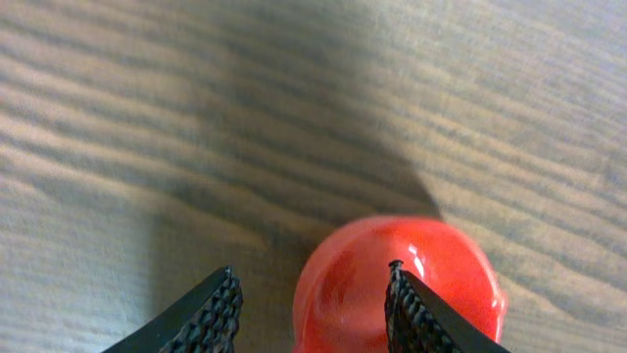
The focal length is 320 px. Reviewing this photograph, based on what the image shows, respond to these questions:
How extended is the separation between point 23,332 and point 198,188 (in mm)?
69

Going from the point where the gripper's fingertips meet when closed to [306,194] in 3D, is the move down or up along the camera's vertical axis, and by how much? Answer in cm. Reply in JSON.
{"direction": "up", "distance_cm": 2.7}

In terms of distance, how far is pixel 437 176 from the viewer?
0.460 ft

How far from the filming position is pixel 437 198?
0.453ft

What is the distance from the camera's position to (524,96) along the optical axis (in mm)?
158

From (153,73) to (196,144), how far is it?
0.108ft

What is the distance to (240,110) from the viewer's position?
0.13m

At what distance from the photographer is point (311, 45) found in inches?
5.45

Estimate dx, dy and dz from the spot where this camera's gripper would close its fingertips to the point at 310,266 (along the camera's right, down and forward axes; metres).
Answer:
(-0.001, -0.001, 0.022)

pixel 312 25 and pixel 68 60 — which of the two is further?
pixel 312 25

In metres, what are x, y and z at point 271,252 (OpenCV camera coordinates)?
(-0.017, 0.028, 0.120)

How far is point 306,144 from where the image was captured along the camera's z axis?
0.427 feet

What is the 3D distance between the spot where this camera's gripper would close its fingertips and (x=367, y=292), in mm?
32

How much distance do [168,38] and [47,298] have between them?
0.334ft

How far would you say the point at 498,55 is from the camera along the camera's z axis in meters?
0.16

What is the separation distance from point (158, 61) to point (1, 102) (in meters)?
0.05

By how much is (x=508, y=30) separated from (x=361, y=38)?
83mm

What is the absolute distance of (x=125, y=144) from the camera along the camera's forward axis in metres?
0.12

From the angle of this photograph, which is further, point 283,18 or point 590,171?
point 590,171

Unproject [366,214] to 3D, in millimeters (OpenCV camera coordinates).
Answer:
(21, 15, 130)

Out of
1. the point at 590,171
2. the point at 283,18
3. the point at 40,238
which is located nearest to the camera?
the point at 40,238

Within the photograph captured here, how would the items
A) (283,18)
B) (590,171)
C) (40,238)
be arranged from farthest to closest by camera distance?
(590,171) → (283,18) → (40,238)

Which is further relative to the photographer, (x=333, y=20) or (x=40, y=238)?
(x=333, y=20)

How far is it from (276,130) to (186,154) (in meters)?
0.04

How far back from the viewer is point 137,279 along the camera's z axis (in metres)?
0.11

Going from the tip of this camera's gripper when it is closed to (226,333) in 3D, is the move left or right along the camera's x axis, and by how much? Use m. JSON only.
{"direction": "left", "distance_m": 0.025}

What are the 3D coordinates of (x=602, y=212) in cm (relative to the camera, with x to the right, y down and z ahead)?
(14.1, 1.8, 15.6)
